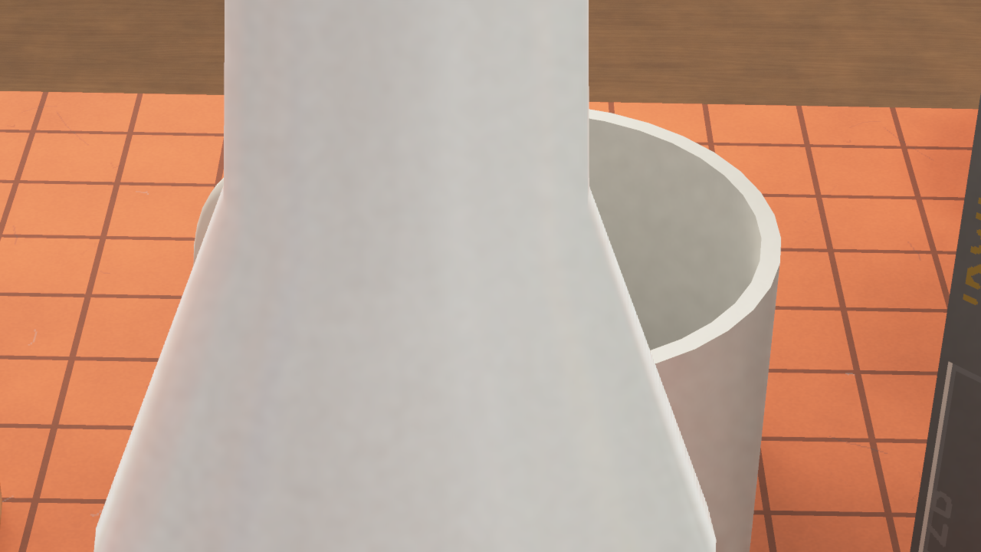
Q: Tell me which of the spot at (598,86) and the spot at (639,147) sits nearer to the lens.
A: spot at (639,147)
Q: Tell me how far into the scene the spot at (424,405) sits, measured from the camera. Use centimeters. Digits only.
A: 19.5
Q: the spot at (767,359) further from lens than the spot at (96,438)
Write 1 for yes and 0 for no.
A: 0
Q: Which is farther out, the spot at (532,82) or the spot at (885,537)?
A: spot at (885,537)
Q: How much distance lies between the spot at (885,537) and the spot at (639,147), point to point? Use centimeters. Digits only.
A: 10.4
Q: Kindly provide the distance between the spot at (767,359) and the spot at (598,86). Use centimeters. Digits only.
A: 151.0
